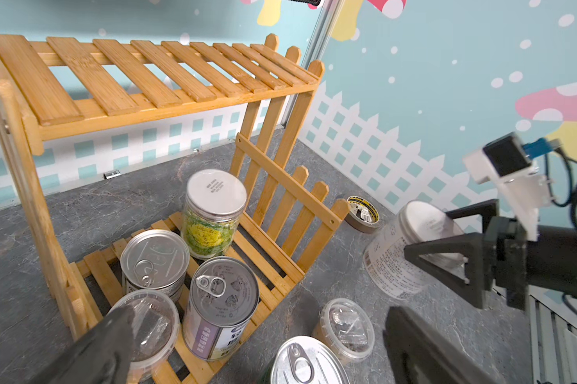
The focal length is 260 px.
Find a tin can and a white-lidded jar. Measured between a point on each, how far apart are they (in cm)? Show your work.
Tin can: pixel (222, 299), depth ≈ 27.4 cm
White-lidded jar: pixel (345, 331), depth ≈ 33.3 cm
Offset across the image ≈ 16.1 cm
Depth offset = 33.3 − 27.4 = 5.9 cm
Distance = √(offset across the image² + depth offset²) = √(16.1² + 5.9²) = 17.1 cm
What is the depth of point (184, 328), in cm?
30.5
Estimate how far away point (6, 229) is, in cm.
36.0
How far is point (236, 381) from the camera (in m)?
0.31
